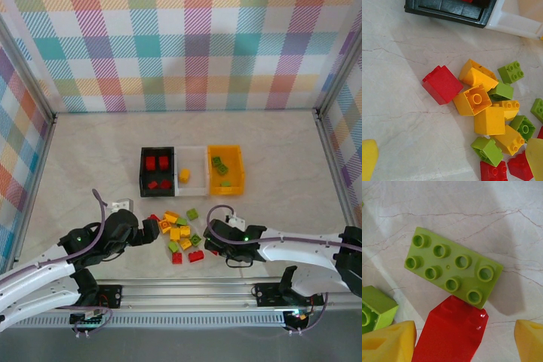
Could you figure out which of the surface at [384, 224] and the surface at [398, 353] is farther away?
The surface at [384, 224]
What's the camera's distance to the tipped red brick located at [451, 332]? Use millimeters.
80 millimeters
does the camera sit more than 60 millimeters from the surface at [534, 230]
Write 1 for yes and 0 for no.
1
